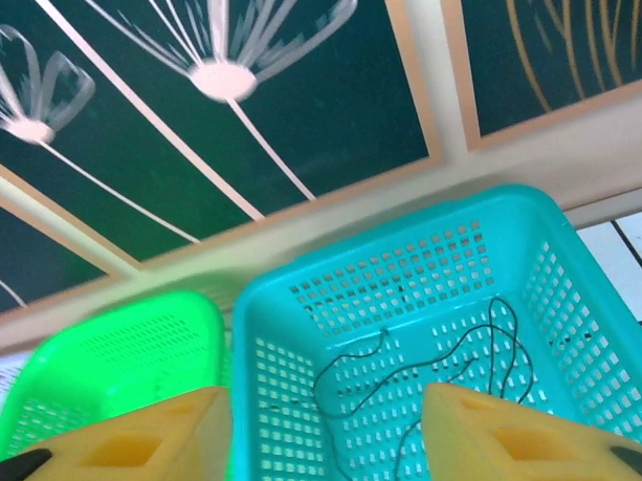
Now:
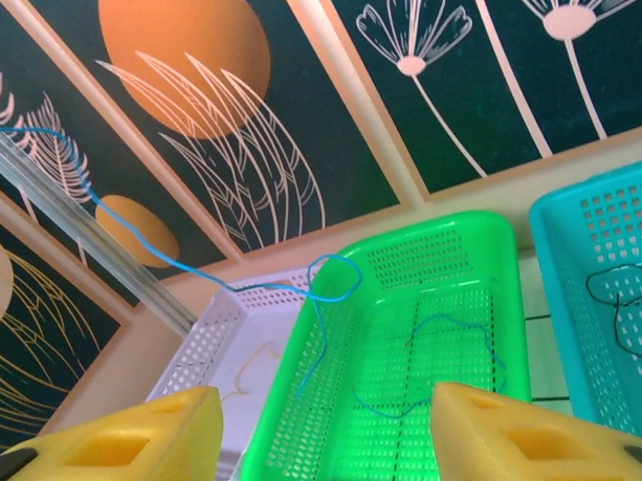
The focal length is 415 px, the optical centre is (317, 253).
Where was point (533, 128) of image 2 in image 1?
[231, 193]
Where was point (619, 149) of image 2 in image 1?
[333, 209]
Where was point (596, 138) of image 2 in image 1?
[305, 200]
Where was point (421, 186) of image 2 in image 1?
[125, 256]
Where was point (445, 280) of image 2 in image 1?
[183, 357]
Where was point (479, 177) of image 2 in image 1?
[190, 243]
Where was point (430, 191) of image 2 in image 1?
[139, 260]
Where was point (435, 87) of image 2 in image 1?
[80, 155]
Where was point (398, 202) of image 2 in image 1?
[105, 274]
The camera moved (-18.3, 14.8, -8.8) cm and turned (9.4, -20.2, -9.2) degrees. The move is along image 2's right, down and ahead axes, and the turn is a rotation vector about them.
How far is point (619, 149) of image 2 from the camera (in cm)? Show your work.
Match in image 1: (333, 209)
Lens distortion: small
Without the rotation = (333, 209) rotated by (-9.4, 20.2, 9.2) degrees = (489, 293)
Disparity in y = 293 - 149 = 144 px
Pixels from centre = 293 - 253 = 40 px
Depth = (focal length * move down - pixels from centre * move ahead) / disparity = (415 * 14.8 - 40 * (-8.8)) / 144 = (6142 - (-352)) / 144 = 6494 / 144 = 45.1 cm
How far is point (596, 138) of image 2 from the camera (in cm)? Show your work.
Match in image 1: (305, 200)
Lens distortion: small
Without the rotation = (305, 200) rotated by (-9.4, 20.2, 9.2) degrees = (459, 279)
Disparity in y = 279 - 138 = 141 px
Pixels from centre = 279 - 253 = 26 px
Depth = (focal length * move down - pixels from centre * move ahead) / disparity = (415 * 14.8 - 26 * (-8.8)) / 141 = (6142 - (-228.8)) / 141 = 6370.8 / 141 = 45.2 cm
